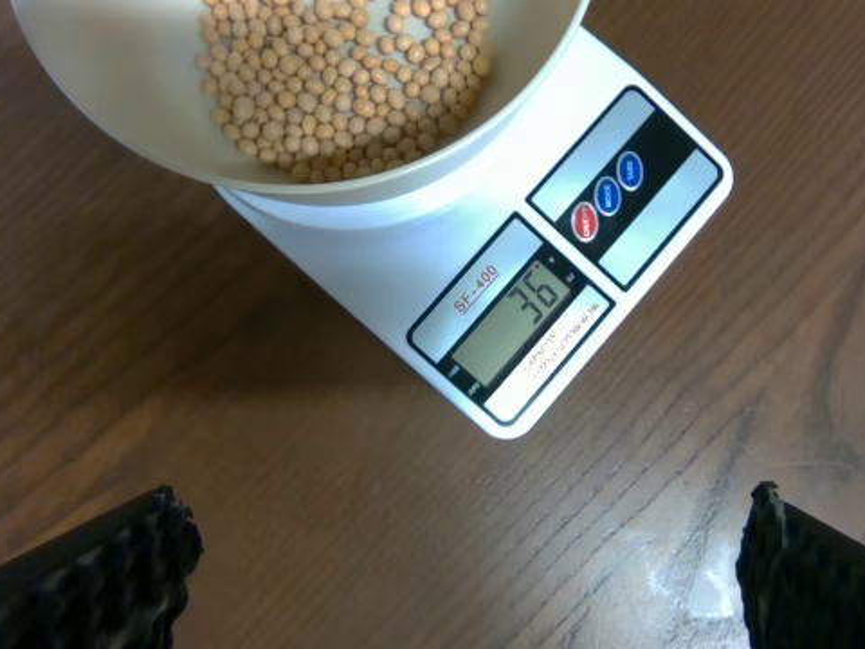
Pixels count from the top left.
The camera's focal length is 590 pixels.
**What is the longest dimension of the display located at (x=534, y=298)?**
5.2 centimeters

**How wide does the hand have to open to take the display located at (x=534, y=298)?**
2.0 centimeters

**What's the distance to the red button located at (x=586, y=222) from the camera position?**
24.2 centimeters

